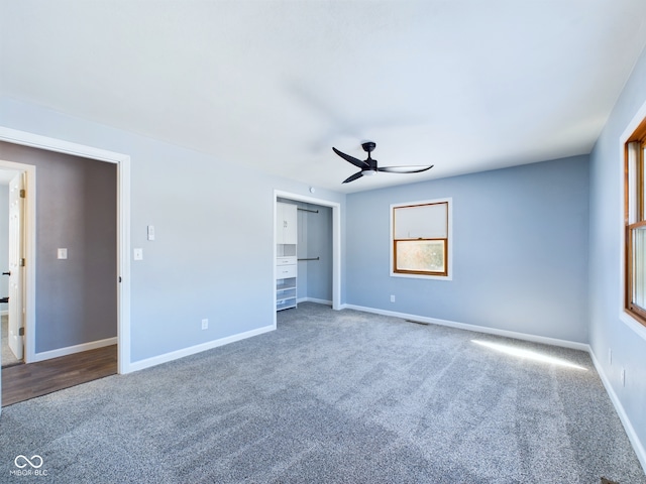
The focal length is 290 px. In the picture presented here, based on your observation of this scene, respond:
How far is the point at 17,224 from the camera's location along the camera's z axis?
11.3 ft

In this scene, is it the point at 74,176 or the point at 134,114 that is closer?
the point at 134,114

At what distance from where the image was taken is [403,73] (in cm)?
194

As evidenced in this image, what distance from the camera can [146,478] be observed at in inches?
63.5

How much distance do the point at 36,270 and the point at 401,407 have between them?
4.29 meters

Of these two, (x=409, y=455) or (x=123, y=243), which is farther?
(x=123, y=243)

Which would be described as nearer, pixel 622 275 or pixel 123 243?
pixel 622 275

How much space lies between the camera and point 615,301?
7.88 ft

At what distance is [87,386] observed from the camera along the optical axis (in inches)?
106

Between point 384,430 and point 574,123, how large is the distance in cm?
324

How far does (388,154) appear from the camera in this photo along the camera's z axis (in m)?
3.64

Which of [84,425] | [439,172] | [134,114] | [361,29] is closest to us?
[361,29]

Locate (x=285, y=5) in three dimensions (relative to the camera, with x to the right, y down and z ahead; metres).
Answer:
(-0.19, -1.17, 1.41)

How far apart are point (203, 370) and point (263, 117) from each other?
2651 millimetres

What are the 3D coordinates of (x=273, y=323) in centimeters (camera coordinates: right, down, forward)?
(-79, 129, 453)

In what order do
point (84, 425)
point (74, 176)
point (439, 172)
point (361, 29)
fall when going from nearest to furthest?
point (361, 29) → point (84, 425) → point (74, 176) → point (439, 172)

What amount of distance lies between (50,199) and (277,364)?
11.2 ft

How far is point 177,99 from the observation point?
2309 mm

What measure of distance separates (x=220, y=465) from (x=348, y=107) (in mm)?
2709

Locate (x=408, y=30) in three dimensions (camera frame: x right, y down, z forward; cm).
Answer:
(47, -116, 157)

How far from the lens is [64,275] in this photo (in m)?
3.61

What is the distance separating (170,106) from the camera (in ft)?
7.97

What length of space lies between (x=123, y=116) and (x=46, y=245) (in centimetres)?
212
